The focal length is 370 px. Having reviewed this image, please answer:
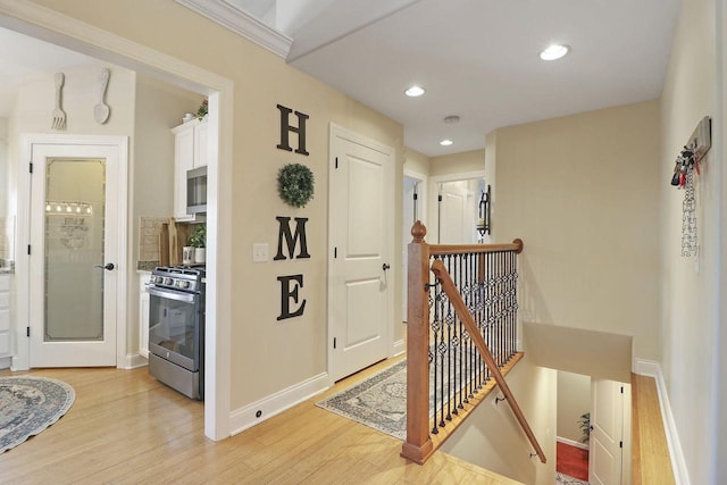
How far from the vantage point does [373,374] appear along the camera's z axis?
10.7 ft

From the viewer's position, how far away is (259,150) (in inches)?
95.8

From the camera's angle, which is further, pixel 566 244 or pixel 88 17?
pixel 566 244

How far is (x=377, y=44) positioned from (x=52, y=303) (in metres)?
3.73

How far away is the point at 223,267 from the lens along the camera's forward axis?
2.20m

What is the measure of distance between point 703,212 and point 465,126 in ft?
9.27

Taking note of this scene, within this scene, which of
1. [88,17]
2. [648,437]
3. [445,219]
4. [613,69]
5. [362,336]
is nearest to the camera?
[88,17]

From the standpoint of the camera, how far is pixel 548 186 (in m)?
3.66

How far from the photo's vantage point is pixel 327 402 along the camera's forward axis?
2715mm

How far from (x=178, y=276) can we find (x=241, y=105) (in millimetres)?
1409

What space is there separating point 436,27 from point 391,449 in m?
2.48

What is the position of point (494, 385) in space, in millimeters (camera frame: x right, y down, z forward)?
(1066, 1163, 2982)

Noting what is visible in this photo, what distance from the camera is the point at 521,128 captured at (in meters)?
3.81

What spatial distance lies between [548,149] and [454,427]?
2788mm

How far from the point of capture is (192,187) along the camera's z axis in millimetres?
3434

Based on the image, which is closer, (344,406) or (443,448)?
(443,448)

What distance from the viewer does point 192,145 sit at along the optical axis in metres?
3.57

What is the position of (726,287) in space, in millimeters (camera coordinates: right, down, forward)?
(1064, 133, 1076)

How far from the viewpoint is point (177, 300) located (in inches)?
111

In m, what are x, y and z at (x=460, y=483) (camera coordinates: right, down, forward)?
(0.49, 1.21, 1.84)

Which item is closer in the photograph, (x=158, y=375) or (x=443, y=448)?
(x=443, y=448)

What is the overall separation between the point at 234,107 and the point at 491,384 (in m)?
2.81

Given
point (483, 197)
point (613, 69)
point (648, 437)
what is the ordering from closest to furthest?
point (648, 437)
point (613, 69)
point (483, 197)
